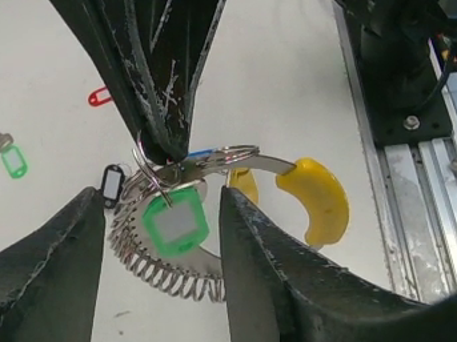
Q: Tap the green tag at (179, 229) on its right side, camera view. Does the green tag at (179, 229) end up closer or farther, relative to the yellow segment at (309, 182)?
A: farther
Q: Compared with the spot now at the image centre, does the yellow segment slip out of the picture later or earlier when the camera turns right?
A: later
